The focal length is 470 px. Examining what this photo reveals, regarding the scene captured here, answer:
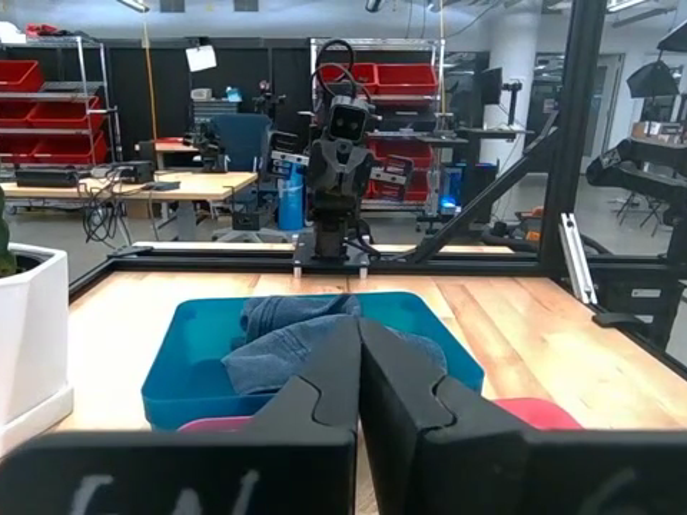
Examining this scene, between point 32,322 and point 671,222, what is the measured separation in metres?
0.91

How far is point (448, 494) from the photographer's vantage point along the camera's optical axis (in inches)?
2.09

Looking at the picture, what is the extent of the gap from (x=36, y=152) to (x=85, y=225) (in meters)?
2.35

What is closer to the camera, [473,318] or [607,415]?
[607,415]

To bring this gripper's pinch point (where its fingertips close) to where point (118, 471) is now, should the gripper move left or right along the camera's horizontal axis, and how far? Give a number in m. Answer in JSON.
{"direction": "left", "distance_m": 0.020}

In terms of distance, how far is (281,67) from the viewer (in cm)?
367.5

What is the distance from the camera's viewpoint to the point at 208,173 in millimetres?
2576

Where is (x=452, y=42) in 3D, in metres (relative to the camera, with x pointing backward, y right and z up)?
(-3.904, 0.900, 1.786)

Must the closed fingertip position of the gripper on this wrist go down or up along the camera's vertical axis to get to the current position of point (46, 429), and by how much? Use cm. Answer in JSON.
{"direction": "down", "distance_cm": 12.3}

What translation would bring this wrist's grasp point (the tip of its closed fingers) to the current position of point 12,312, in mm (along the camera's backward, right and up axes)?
(-212, -246, -20)

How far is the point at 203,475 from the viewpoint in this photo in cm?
3.4

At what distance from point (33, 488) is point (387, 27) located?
13.934 ft

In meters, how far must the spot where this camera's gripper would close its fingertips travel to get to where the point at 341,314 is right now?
0.29

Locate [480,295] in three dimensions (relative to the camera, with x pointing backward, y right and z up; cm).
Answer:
(-68.6, 19.7, -5.5)

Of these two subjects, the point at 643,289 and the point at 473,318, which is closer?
the point at 473,318

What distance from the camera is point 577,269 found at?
0.71m

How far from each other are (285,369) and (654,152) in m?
0.78

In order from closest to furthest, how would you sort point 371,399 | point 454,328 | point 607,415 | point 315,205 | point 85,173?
point 371,399, point 607,415, point 454,328, point 315,205, point 85,173

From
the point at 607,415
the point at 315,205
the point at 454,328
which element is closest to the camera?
the point at 607,415

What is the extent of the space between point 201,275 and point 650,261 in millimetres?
749

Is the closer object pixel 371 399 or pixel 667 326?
pixel 371 399

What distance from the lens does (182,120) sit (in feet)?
11.98

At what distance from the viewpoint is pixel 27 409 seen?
0.35 meters

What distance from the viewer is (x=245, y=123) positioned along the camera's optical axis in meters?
2.63

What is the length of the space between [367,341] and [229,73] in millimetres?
4007

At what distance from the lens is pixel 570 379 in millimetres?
472

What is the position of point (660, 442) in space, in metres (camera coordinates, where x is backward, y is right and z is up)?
(-0.036, 0.024, -0.014)
